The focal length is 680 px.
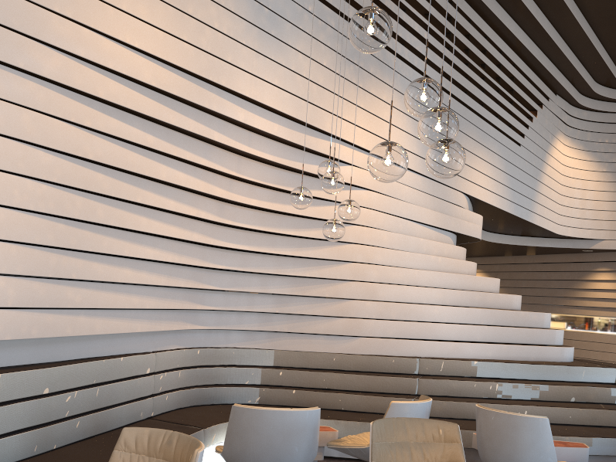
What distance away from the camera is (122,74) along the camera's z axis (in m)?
4.27

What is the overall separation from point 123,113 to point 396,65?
11.9 feet

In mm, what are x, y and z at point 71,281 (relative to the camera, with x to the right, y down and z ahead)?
(-1457, 309, 4142)

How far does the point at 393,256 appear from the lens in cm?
700

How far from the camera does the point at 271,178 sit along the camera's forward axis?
583cm

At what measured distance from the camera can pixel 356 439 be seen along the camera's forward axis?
5073 millimetres

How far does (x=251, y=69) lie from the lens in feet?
17.2

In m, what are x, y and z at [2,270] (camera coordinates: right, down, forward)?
(-1.63, 0.20, 3.58)

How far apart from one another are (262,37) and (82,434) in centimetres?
318

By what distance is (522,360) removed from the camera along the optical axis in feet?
23.6

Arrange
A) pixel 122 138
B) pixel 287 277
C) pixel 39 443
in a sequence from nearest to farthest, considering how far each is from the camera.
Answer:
pixel 39 443 → pixel 122 138 → pixel 287 277

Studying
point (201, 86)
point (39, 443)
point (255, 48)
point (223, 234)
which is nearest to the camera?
point (39, 443)

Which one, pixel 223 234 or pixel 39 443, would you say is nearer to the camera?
pixel 39 443

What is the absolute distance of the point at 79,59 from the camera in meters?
4.03

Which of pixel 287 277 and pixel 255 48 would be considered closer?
pixel 255 48

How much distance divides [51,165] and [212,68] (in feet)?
4.87

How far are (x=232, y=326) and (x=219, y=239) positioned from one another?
1.02m

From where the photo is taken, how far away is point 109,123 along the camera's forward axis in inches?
167

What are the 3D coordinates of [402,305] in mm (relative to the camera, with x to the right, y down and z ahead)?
(946, 749, 6839)

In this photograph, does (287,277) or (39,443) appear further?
(287,277)

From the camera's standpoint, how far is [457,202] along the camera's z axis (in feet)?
28.4

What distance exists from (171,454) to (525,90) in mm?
9571

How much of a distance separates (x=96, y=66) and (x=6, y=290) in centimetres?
144
